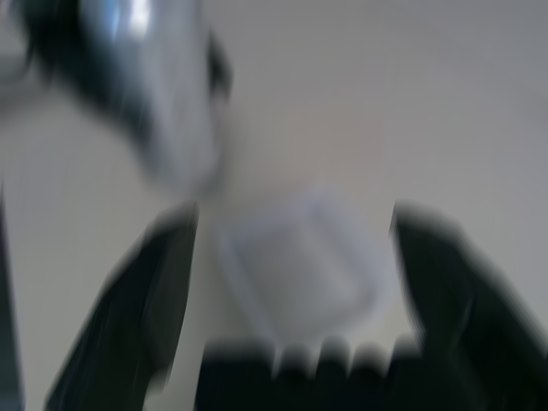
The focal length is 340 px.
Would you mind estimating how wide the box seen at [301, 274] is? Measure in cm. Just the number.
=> 12.2
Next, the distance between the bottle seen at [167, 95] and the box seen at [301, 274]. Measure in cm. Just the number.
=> 16.6
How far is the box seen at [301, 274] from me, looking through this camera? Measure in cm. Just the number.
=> 27.2
